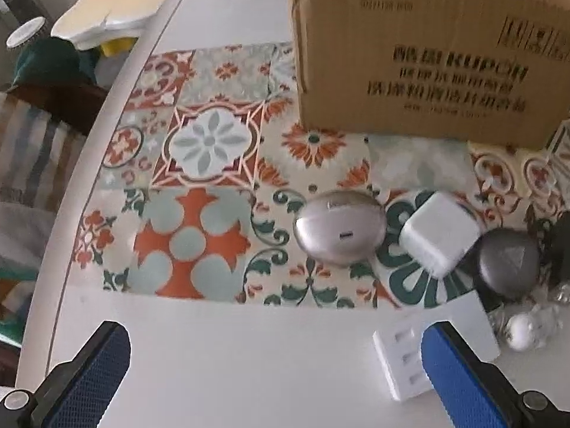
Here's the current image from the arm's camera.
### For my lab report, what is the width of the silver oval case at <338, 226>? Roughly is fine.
About 6 cm

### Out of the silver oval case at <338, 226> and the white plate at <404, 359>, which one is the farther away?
The silver oval case

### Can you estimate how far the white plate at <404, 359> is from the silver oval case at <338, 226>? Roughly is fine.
About 9 cm

